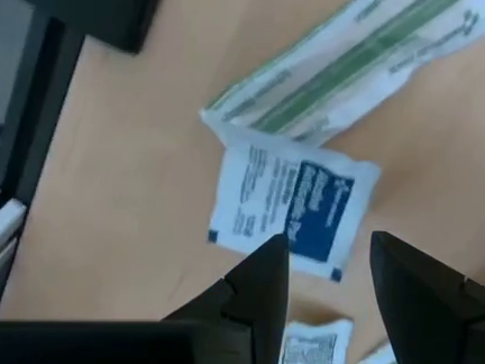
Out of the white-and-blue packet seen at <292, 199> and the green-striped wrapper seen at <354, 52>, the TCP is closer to the white-and-blue packet.
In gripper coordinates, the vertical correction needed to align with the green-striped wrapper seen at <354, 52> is 0.055 m up.
